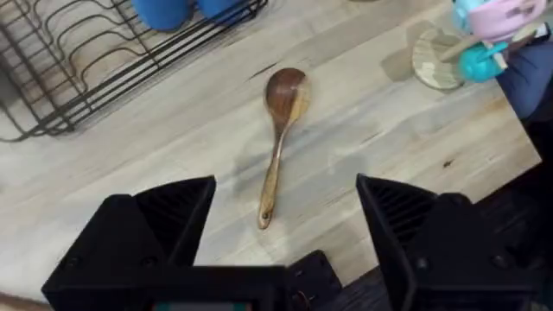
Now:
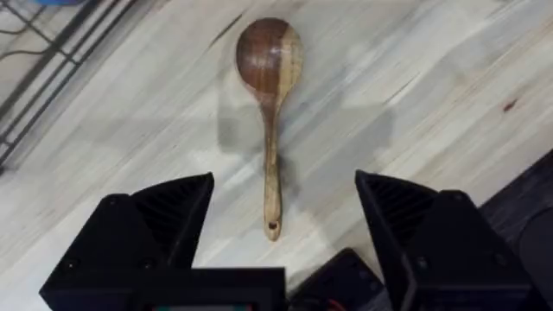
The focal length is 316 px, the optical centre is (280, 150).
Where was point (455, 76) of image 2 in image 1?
[412, 135]
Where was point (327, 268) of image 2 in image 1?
[300, 262]
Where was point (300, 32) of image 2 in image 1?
[312, 82]
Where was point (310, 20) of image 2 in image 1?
[319, 77]
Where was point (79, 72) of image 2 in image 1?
[156, 74]
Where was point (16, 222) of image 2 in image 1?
[67, 172]
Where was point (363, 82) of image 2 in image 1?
[348, 125]
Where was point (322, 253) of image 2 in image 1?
[298, 250]
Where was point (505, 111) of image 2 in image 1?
[444, 166]
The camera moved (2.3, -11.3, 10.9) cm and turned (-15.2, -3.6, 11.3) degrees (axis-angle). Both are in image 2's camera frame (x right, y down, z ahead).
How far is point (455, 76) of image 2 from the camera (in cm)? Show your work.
Match in image 1: (412, 135)
Lens distortion: small
With the camera's turn undone = (412, 135) rotated by (15.2, 3.6, -11.3) degrees = (430, 16)
Shift in y = 16 − 76 = -60 px
Pixels from centre = 16 − 150 = -134 px
Depth = (focal length × move down − pixels from centre × move ahead) / shift = (316 × (-11.3) − (-134) × 10.9) / (-60) = (-3570.8 − (-1460.6)) / (-60) = -2110.2 / (-60) = 35.2 cm
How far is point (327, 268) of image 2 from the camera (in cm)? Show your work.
Match in image 1: (300, 262)
Lens distortion: small
With the camera's turn undone = (300, 262) rotated by (15.2, 3.6, -11.3) degrees = (331, 167)
Shift in y = 167 − 268 = -101 px
Pixels from centre = 167 − 150 = 17 px
Depth = (focal length × move down − pixels from centre × move ahead) / shift = (316 × (-11.3) − 17 × 10.9) / (-101) = (-3570.8 − 185.3) / (-101) = -3756.1 / (-101) = 37.2 cm
